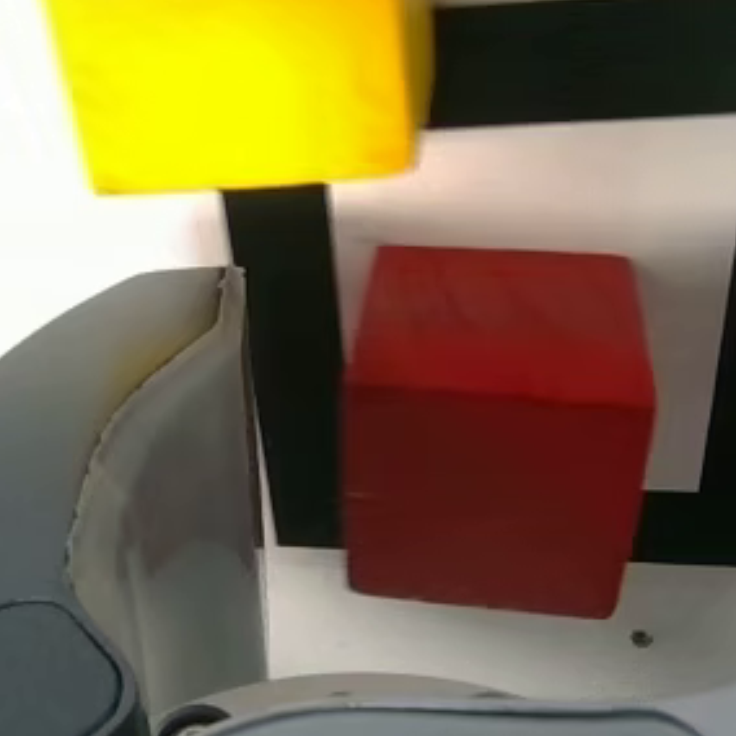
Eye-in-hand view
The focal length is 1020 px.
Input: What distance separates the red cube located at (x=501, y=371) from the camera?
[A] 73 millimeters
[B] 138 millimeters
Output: B
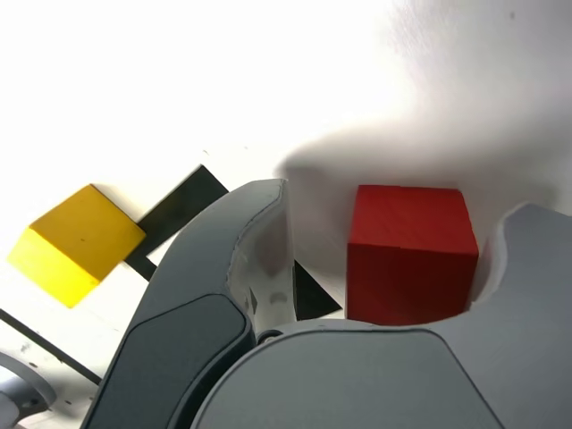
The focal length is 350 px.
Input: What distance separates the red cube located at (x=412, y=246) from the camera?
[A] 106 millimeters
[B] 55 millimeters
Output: A
